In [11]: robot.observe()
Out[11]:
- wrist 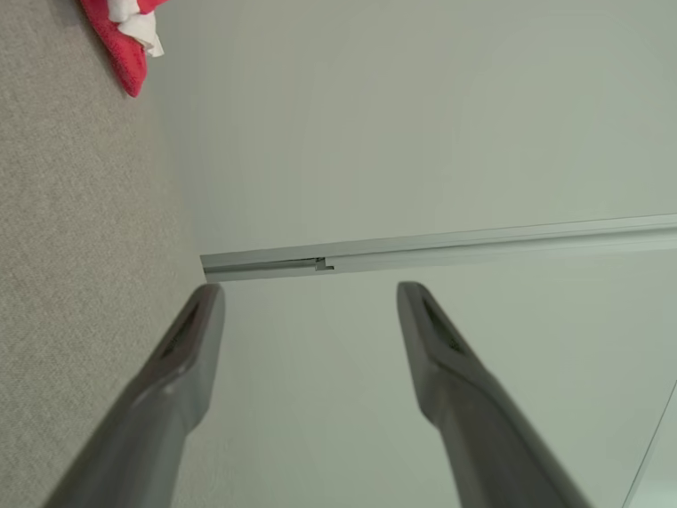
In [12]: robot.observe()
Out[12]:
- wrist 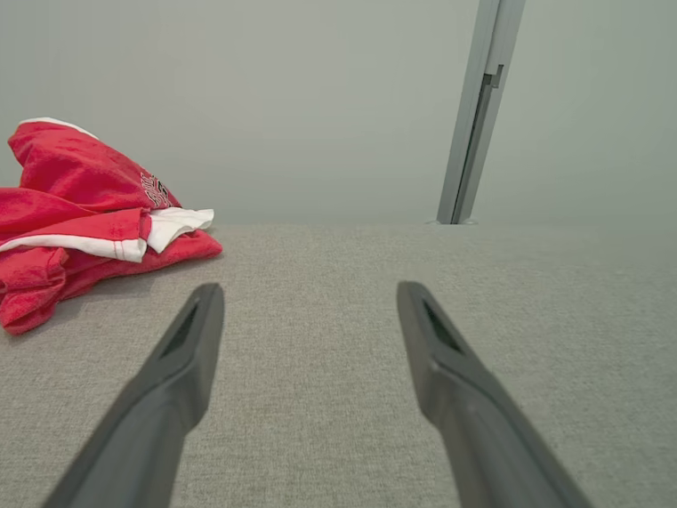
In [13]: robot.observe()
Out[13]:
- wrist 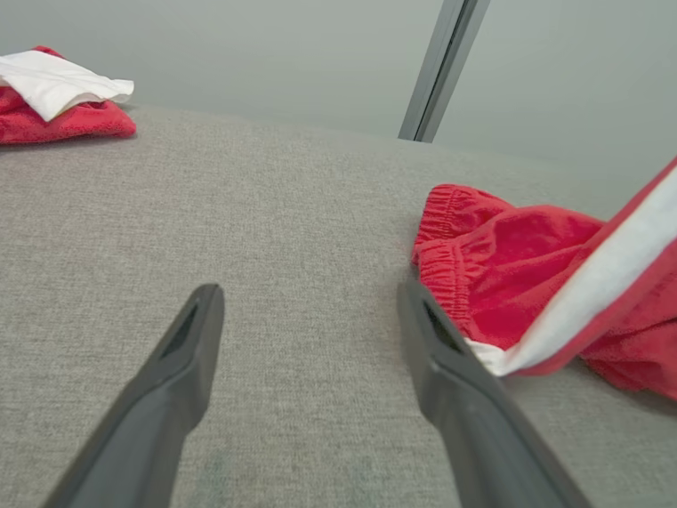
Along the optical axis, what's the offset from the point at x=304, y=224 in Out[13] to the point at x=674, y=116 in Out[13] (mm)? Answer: 518 mm
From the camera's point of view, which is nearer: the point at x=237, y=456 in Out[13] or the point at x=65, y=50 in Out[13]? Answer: the point at x=237, y=456 in Out[13]
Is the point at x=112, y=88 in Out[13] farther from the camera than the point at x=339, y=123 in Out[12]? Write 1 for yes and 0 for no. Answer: 0
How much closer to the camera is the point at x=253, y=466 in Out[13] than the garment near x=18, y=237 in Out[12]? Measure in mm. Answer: 155 mm
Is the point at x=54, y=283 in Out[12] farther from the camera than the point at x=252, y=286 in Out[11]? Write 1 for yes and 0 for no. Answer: 0
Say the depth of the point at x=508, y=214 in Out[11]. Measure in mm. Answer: 773 mm
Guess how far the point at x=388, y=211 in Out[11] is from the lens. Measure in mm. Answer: 762 mm
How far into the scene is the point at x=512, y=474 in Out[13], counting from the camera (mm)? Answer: 61 mm
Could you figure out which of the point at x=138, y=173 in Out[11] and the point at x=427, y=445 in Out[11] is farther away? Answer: the point at x=427, y=445 in Out[11]
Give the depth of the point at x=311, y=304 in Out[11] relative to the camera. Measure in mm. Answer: 860 mm
